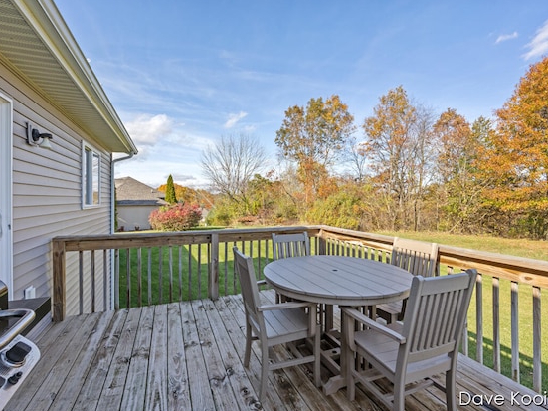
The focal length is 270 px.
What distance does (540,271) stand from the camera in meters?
1.86

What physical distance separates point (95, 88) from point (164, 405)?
3.20 meters

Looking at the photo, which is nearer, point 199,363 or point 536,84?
point 199,363

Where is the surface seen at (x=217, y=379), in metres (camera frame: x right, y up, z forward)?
(-0.44, -1.34, 2.11)

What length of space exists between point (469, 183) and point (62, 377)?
40.1 feet

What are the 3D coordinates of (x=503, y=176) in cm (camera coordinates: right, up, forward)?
(797, 100, 958)

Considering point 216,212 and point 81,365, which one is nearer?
point 81,365

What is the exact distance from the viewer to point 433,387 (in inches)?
80.0

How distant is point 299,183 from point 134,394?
12550 mm

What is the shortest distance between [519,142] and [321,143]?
7.55 metres

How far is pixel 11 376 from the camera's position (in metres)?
0.82

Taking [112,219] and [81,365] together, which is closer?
[81,365]

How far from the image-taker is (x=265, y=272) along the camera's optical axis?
243 cm

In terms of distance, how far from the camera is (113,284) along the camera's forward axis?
6673 millimetres

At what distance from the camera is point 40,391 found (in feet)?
6.38

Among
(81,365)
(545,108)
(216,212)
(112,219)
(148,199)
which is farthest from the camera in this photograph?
(148,199)

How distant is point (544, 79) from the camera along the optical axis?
875 cm

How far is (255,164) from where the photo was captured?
1602 centimetres

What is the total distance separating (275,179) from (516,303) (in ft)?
43.1

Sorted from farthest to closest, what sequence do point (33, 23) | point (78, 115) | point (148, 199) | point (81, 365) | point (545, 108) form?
1. point (148, 199)
2. point (545, 108)
3. point (78, 115)
4. point (81, 365)
5. point (33, 23)

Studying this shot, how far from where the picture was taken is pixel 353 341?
1854 millimetres

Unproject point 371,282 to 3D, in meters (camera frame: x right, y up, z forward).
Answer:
(0.76, -0.60, 2.15)

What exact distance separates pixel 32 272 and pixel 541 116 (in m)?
13.2
